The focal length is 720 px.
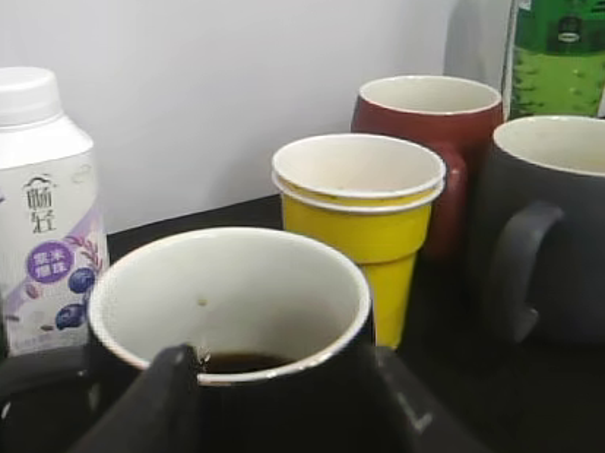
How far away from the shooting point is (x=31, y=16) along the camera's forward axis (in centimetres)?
36.5

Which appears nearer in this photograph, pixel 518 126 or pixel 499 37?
pixel 518 126

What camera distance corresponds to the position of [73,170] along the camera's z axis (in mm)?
293

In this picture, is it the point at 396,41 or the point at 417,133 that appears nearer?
the point at 417,133

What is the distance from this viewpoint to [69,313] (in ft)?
1.027

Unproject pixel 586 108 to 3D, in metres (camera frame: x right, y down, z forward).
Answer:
(0.180, -0.075, 0.469)

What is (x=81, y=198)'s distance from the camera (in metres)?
0.299

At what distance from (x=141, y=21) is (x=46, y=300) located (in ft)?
0.576

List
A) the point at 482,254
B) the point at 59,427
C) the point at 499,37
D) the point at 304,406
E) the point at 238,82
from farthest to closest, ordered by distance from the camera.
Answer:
the point at 499,37 > the point at 238,82 > the point at 482,254 > the point at 59,427 > the point at 304,406

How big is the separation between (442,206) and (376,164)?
0.046 meters

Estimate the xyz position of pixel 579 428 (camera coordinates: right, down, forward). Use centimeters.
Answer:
(10.3, 7.6, 28.1)

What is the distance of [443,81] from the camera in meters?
0.431

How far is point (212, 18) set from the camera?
420mm

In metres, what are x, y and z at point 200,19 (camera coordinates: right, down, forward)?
(-0.060, -0.122, 0.417)

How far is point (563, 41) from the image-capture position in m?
0.446

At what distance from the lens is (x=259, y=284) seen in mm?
216

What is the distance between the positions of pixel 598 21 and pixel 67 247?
336mm

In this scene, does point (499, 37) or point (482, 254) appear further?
point (499, 37)

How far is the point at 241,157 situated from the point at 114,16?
0.406 ft

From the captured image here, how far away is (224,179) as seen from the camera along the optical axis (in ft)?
1.531

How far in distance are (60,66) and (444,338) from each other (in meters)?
0.245

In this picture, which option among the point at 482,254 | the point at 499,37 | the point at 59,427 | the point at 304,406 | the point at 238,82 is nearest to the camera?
the point at 304,406

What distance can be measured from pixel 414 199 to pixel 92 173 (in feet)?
0.443
